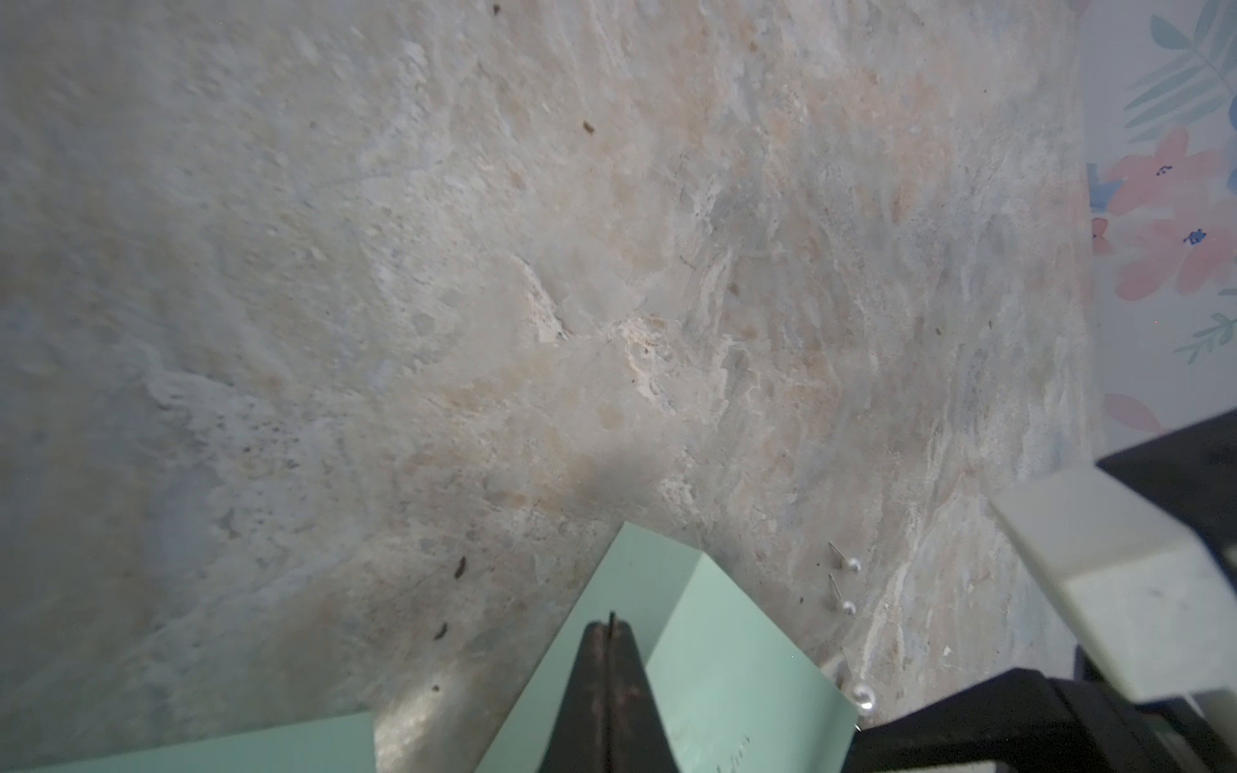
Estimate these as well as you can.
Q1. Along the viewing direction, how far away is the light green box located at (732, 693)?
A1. 0.110 m

